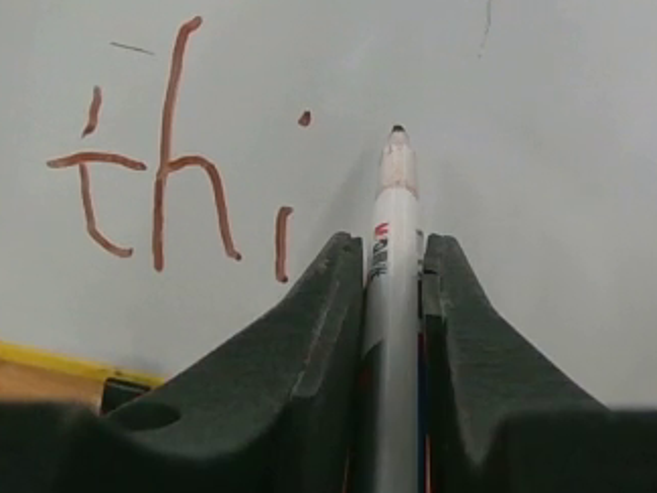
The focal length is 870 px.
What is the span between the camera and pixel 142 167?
241 mm

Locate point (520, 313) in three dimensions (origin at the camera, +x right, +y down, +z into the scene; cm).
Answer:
(5.4, 1.8, 24.4)

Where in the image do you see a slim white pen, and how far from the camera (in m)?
(394, 222), 0.150 m

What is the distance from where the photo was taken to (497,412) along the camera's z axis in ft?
0.256

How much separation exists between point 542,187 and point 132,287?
0.120 meters

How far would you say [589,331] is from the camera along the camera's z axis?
0.799ft

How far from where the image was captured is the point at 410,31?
209 mm

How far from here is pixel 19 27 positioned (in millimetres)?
226

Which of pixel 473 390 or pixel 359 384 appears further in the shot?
pixel 359 384

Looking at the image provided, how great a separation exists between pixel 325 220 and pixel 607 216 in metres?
0.076

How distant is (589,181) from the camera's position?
221 mm

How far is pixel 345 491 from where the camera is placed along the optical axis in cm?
10.8

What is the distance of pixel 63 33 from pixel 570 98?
12.9 cm

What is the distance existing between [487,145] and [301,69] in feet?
0.168

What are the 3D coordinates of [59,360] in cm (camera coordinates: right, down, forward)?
(-7.9, 3.3, 27.8)

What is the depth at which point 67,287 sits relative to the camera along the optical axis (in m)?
0.264

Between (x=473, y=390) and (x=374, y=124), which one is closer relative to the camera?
(x=473, y=390)

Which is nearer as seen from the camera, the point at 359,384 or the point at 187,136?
the point at 359,384
